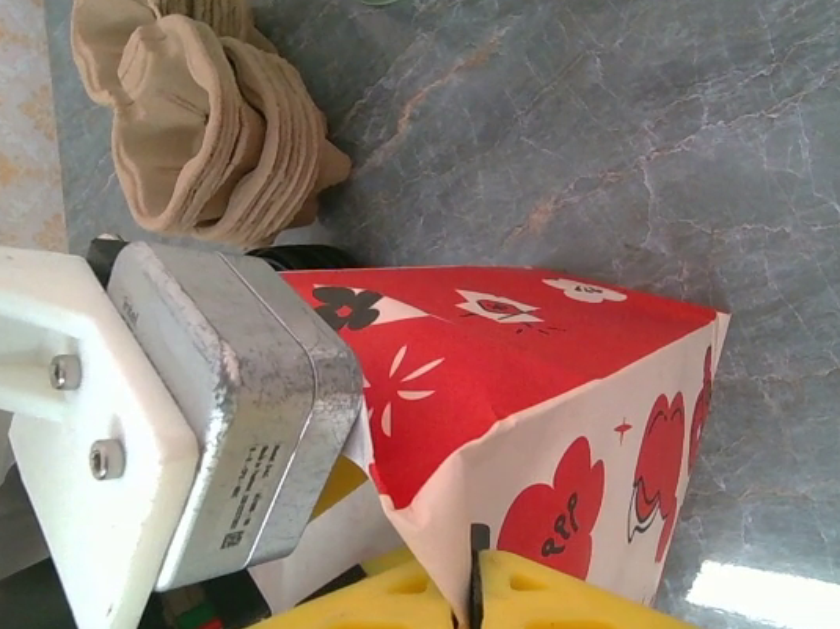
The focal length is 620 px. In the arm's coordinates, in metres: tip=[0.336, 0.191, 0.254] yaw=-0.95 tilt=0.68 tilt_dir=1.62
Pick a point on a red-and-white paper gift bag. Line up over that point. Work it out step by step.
Red-and-white paper gift bag: at (537, 400)
Where the gripper would land: (558, 517)
Error right in the image ≈ 0.000 m
Error up in the image ≈ 0.024 m
Image right, in the arm's axes = (cos(yaw), sin(yaw)) = (cos(-0.95), sin(-0.95)) = (0.582, -0.813)
Image up, in the arm's axes = (-sin(yaw), cos(yaw)) = (0.813, 0.582)
Move = error right × image right + error up × image up = 0.000 × (0.582, -0.813) + 0.024 × (0.813, 0.582) = (0.020, 0.014) m
Goal = tip + move = (0.336, 0.191) + (0.020, 0.014) = (0.356, 0.205) m
Length of the move = √(0.020² + 0.014²) = 0.024 m
Lined up before the move (within 0.02 m)? 0.024 ≥ 0.02, so no
